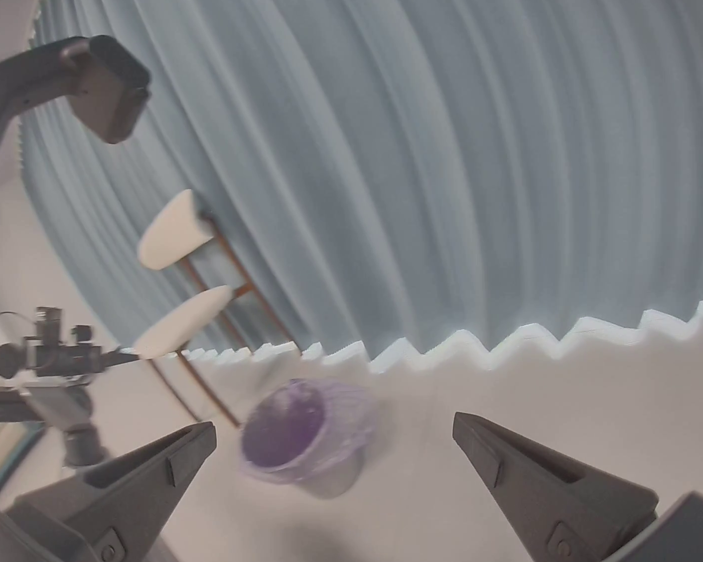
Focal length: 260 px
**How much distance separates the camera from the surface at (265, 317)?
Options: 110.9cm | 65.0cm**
110.9cm

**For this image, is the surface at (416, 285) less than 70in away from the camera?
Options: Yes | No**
Yes

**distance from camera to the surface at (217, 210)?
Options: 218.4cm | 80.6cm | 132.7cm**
80.6cm

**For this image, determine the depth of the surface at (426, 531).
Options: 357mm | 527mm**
357mm

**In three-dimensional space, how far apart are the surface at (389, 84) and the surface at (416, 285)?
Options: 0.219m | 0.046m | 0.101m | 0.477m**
0.477m

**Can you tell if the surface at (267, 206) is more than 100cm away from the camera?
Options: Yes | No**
No

